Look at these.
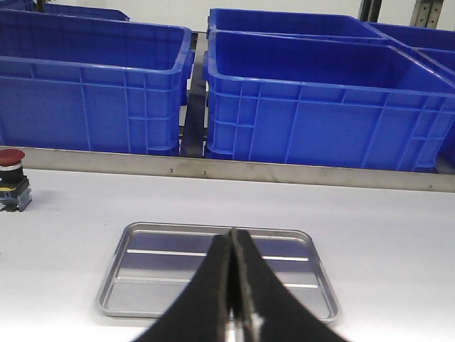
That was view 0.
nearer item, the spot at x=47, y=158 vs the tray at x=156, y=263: The tray at x=156, y=263.
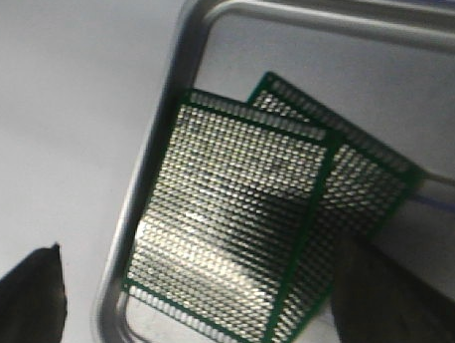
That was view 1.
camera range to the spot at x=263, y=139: 17 cm.
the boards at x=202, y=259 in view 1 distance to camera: 18 cm.
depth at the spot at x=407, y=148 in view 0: 59 cm.
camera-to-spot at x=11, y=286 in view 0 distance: 35 cm.
